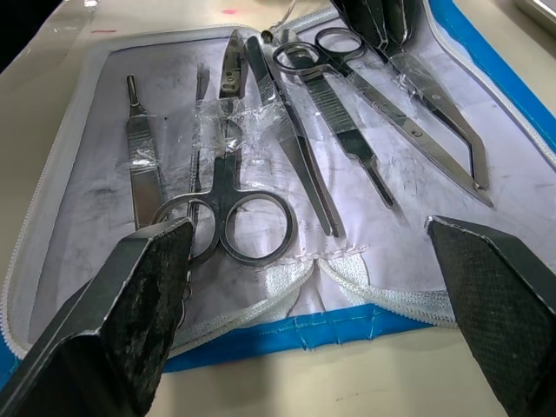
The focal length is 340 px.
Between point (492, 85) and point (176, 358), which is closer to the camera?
point (176, 358)

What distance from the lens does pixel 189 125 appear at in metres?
0.14

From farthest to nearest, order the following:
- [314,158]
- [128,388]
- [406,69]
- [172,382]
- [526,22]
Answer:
[526,22], [406,69], [314,158], [172,382], [128,388]

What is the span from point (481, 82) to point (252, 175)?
0.10 meters

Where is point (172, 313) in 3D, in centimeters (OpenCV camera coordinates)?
(-2.4, 2.5, 7.9)

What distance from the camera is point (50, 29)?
21.8 centimetres

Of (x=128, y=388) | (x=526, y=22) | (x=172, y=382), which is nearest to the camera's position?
(x=128, y=388)

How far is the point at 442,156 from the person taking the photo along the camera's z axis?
12.1 centimetres

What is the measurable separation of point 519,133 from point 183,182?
119mm

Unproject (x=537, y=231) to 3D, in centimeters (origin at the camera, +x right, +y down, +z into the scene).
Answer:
(7.7, 0.8, 10.0)

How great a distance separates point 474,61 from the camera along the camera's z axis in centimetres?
15.6

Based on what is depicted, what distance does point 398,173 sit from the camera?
117 millimetres

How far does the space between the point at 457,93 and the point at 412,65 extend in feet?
0.08

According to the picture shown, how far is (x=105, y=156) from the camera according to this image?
13.0 cm

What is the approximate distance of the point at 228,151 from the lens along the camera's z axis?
12.4 centimetres

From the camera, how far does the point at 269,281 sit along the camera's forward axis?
3.85 inches

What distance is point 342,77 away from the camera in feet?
0.51

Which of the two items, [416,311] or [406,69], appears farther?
[406,69]

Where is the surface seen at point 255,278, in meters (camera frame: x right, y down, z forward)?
(-0.006, 0.021, 0.099)

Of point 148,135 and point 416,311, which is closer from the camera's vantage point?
point 416,311

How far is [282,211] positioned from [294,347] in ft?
0.13

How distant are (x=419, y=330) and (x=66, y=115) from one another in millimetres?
161

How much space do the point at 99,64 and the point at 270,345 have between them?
0.17m
